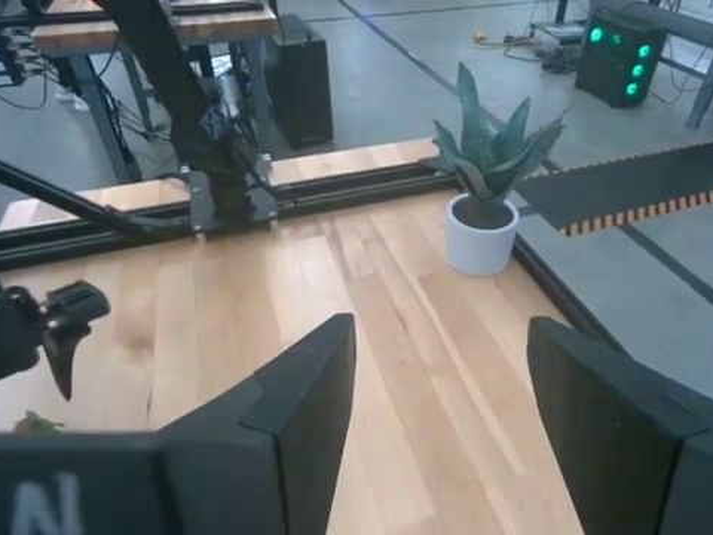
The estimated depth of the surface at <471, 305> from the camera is 0.603 m.
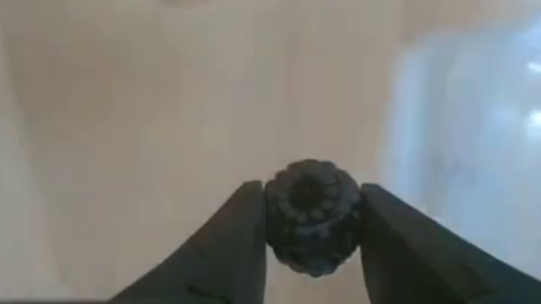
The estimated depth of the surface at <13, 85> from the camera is 0.133 m.
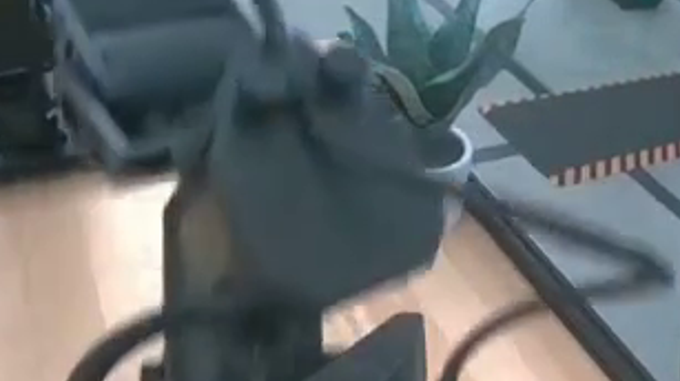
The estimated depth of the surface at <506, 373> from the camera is 0.538 m.
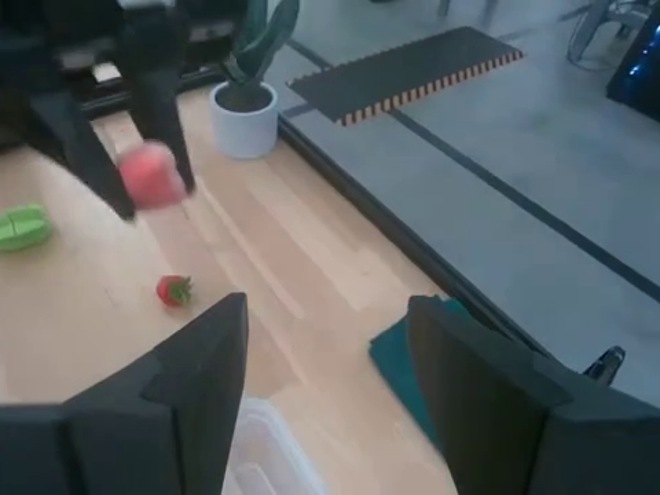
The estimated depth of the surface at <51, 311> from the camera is 0.446 m.
